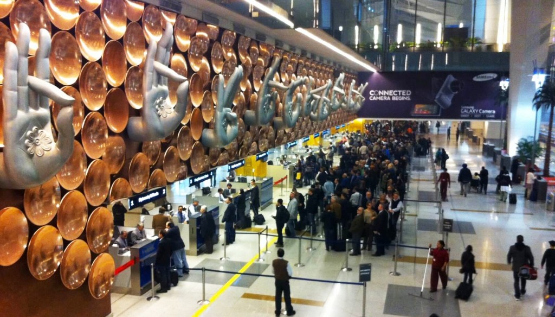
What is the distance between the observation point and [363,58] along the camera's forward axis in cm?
1811

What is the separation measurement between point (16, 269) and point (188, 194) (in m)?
10.7

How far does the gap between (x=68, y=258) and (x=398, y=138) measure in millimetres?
28263

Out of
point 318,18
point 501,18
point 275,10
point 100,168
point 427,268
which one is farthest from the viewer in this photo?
point 501,18

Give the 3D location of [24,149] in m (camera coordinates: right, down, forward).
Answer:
(-2.34, -0.08, 4.57)

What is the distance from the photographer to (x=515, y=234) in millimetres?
14117

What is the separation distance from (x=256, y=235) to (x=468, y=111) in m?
14.2

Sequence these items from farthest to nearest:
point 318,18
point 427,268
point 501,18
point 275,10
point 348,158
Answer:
point 501,18, point 348,158, point 427,268, point 318,18, point 275,10

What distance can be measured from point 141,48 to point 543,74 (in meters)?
20.2

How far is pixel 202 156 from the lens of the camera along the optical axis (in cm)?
890

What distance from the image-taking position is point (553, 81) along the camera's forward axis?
22734 millimetres

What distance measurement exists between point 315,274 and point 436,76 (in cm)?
1576

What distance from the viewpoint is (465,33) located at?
28453mm

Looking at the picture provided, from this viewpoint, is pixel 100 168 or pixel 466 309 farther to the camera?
pixel 466 309

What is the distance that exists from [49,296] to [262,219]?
9376 millimetres

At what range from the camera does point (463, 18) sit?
30.1 m

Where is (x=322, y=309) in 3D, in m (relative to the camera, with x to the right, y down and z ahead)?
(0.79, 2.66, 8.70)

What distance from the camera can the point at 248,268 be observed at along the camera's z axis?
11.0 metres

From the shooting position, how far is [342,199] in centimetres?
1303

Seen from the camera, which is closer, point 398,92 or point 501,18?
point 398,92

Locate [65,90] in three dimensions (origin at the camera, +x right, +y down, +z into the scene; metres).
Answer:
(-2.39, -0.76, 5.59)

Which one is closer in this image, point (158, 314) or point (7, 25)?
point (7, 25)

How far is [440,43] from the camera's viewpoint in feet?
85.3
